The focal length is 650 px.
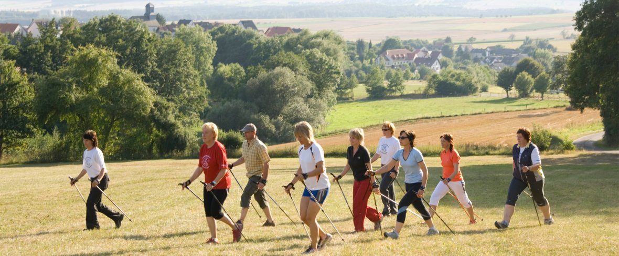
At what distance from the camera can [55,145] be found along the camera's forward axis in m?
50.9

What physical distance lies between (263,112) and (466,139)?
2541 centimetres

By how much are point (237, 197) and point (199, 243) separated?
8.13 meters

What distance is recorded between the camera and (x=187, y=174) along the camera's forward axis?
31.0 metres

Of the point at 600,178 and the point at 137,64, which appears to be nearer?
the point at 600,178

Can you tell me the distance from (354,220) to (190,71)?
60.1m

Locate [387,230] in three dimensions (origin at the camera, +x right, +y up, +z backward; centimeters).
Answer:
(171, -225, -1425)

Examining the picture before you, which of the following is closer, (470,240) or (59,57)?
(470,240)

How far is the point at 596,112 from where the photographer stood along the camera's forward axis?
77.9m

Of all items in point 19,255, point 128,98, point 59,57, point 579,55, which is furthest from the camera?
point 59,57

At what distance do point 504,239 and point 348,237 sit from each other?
303 cm

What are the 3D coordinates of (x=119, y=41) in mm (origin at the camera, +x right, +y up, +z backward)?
(-18930, 8564, -64625)

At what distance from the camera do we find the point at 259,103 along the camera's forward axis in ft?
252

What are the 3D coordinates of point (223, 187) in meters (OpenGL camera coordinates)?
(-1.67, -1.15, -12.55)

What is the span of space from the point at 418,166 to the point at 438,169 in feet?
67.1

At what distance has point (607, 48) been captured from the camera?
37.7m

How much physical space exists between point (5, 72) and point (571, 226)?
52.2 metres

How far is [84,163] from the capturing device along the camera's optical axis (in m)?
14.5

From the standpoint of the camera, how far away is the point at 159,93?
6812 centimetres

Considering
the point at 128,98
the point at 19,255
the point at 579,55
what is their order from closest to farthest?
the point at 19,255, the point at 579,55, the point at 128,98

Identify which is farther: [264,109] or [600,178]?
[264,109]

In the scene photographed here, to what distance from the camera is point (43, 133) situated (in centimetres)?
5575

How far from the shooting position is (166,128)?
183ft
